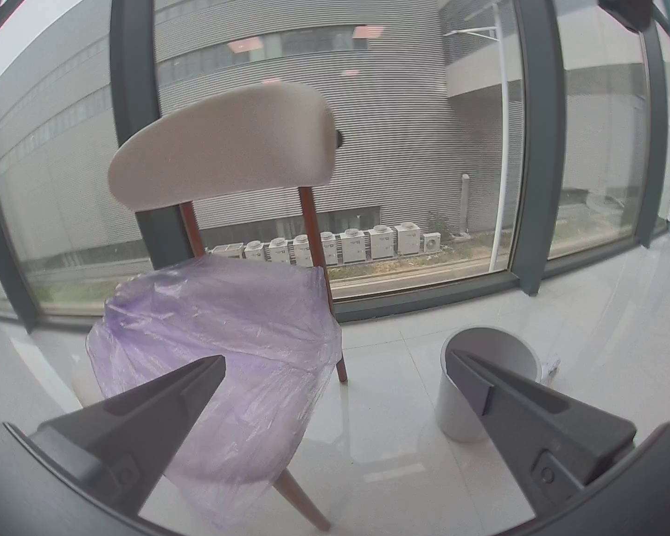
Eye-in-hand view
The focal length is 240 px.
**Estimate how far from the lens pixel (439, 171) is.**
About 80.5 cm from the camera.

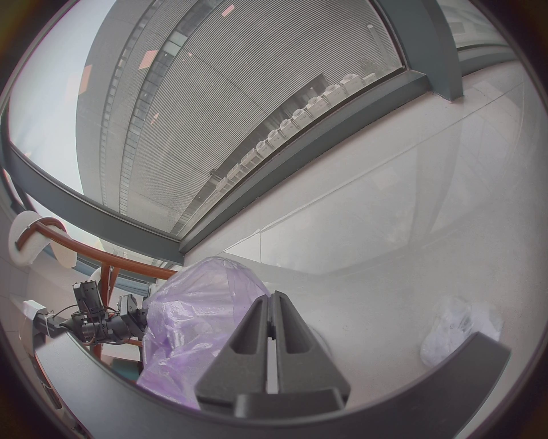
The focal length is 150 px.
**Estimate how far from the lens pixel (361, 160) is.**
About 29.6 cm from the camera.

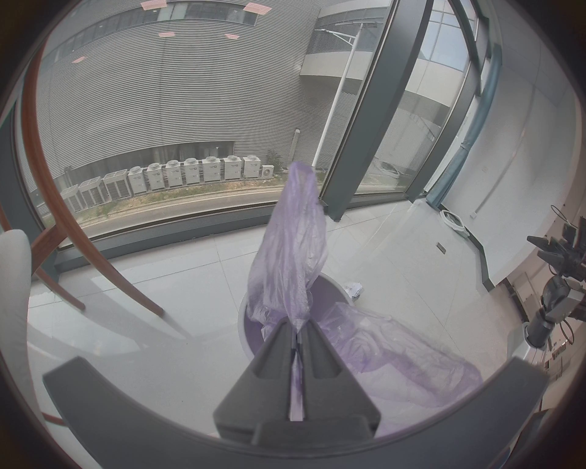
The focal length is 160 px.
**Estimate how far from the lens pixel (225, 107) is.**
About 39.1 cm from the camera.

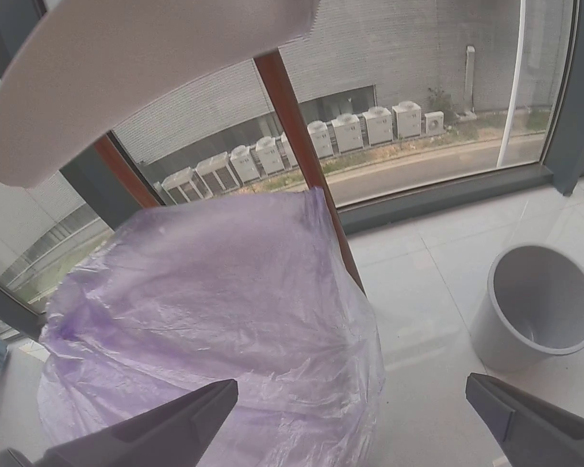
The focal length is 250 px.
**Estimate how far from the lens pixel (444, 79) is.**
About 54.4 cm from the camera.

